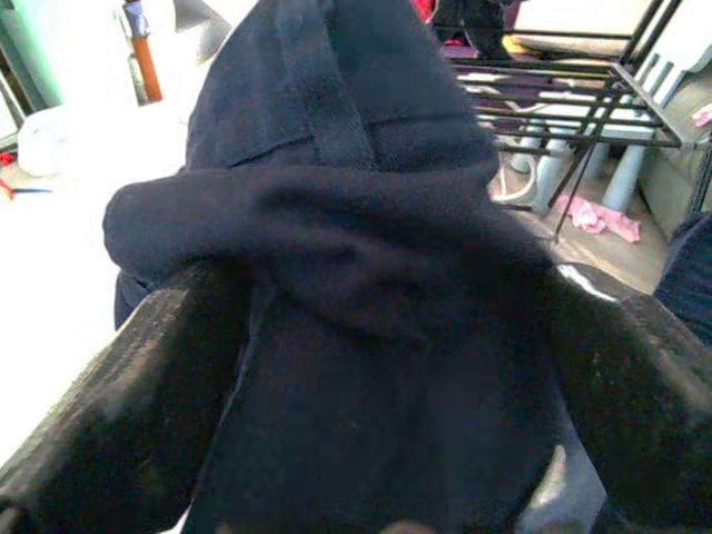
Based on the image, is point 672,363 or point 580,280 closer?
point 672,363

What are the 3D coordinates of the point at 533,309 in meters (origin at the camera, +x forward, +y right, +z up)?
(0.095, 0.037, -0.010)

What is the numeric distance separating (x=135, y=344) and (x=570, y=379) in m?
0.073

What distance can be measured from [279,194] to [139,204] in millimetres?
27

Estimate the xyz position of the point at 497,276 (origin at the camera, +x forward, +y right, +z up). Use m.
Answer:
(0.093, 0.029, -0.003)

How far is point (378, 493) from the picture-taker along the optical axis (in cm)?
8.9

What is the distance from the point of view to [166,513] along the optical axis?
6.6cm

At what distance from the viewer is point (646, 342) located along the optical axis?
0.206 ft

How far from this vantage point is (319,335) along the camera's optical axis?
0.293 feet

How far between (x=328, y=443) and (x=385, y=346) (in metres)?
0.021

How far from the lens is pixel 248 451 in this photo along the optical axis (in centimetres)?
8.2

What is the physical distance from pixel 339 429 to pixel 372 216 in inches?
1.64

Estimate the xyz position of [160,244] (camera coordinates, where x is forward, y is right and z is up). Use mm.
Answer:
(82, -36, 3)

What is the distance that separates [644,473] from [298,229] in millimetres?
65

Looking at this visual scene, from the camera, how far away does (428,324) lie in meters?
0.094

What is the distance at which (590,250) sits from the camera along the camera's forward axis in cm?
108.8

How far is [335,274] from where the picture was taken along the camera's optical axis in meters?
0.085

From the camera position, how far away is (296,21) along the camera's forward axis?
3.80 inches

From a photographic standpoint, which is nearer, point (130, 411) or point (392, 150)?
point (130, 411)

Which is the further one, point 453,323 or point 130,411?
point 453,323

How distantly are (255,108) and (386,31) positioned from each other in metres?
0.033
